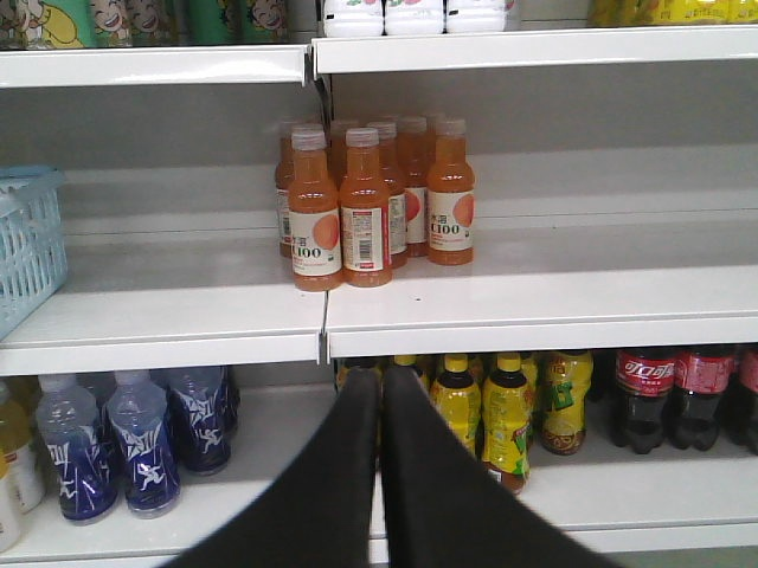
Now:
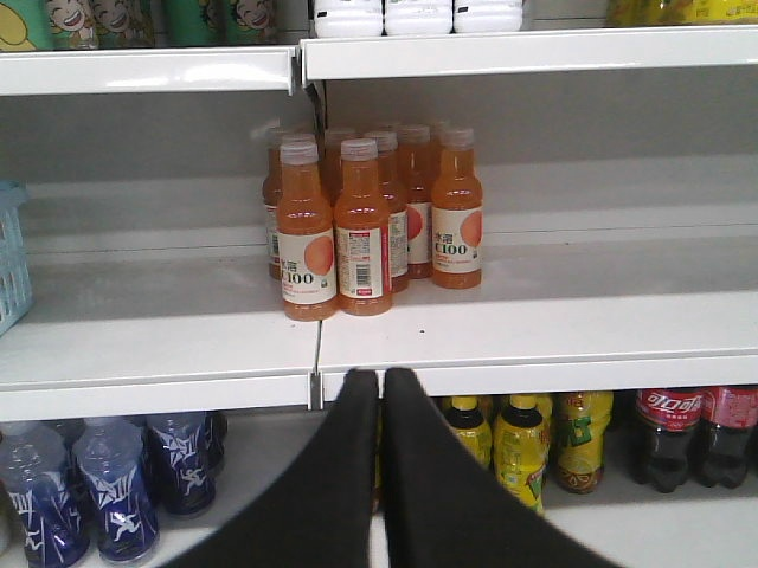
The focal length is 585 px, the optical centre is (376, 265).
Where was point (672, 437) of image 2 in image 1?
[647, 401]
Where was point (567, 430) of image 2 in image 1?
[551, 395]
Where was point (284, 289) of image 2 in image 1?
[295, 263]
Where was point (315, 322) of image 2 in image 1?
[322, 292]
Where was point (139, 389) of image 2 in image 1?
[168, 346]
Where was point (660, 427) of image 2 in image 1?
[636, 393]
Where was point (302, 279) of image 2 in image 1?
[311, 253]
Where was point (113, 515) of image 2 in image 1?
[140, 466]
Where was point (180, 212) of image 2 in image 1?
[198, 197]
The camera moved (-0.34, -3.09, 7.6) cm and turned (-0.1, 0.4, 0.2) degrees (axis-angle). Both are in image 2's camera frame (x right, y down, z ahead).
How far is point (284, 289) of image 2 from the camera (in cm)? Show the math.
Match in image 1: (295, 263)
Lens distortion: small
With the camera's turn undone = (295, 263) rotated by (0.1, -0.4, -0.2) degrees = (291, 262)
Disparity in y = 262 - 289 = -27 px
Pixels from centre = 262 - 265 = -3 px
Depth = (focal length * move down - pixels from centre * move ahead) / disparity = (585 * (-3.09) - (-3) * 7.6) / (-27) = (-1807.65 - (-22.8)) / (-27) = -1784.85 / (-27) = 66.1 cm
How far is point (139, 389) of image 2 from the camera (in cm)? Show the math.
Match in image 1: (168, 346)
Lens distortion: small
With the camera's turn undone = (168, 346) rotated by (0.1, -0.4, -0.2) degrees = (164, 346)
Disparity in y = 346 - 389 = -43 px
Pixels from centre = 346 - 265 = 81 px
Depth = (focal length * move down - pixels from centre * move ahead) / disparity = (585 * (-3.09) - 81 * 7.6) / (-43) = (-1807.65 - 615.6) / (-43) = -2423.25 / (-43) = 56.4 cm
